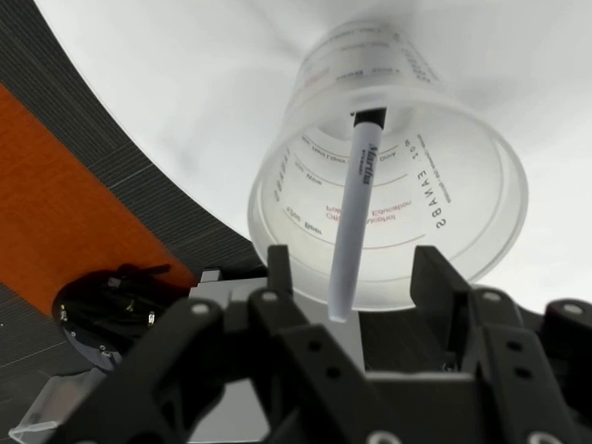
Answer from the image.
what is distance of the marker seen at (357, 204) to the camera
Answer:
7.1 in from the camera.
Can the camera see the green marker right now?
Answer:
No
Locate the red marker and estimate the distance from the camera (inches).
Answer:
This photo doesn't show any red marker.
